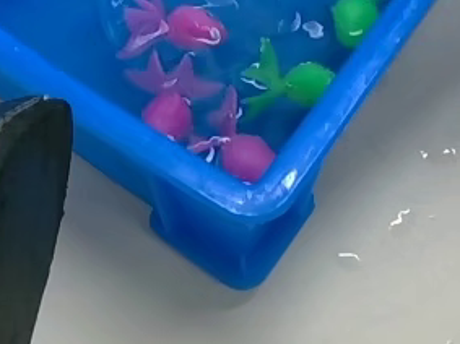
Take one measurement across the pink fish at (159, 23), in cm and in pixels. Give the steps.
Physical size ≈ 3.4 cm
Edges: (127, 27), (214, 17)
Apparent size = √((214 − 127)² + (27 − 17)²) = 88 px
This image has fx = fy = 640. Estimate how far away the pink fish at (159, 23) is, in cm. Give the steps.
Depth = focal length × physical size ÷ apparent size = 640 × 3.4 ÷ 88 = 24.7 cm
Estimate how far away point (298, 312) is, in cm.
22.9
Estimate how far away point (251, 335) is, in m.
0.226
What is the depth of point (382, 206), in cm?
24.7
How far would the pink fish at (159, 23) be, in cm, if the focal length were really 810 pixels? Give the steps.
Depth = focal length × physical size ÷ apparent size = 810 × 3.4 ÷ 88 = 31.3 cm
